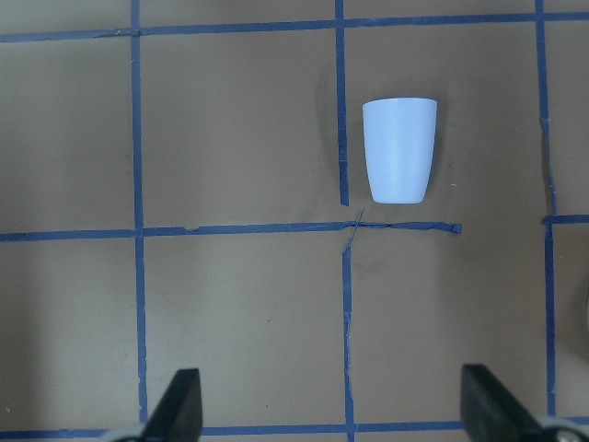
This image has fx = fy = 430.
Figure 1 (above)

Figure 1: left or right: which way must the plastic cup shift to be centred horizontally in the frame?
Left
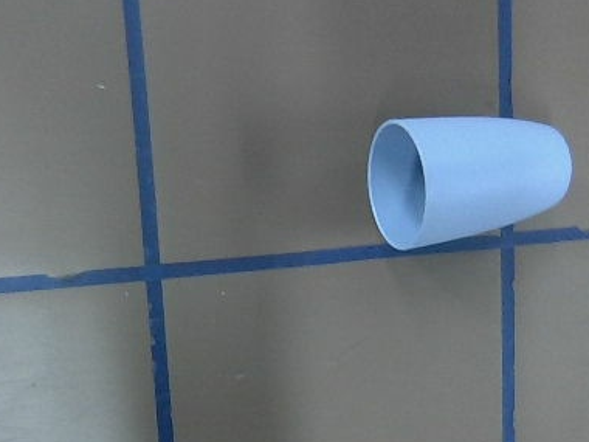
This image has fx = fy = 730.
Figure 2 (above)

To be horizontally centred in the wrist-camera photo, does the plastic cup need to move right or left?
Left
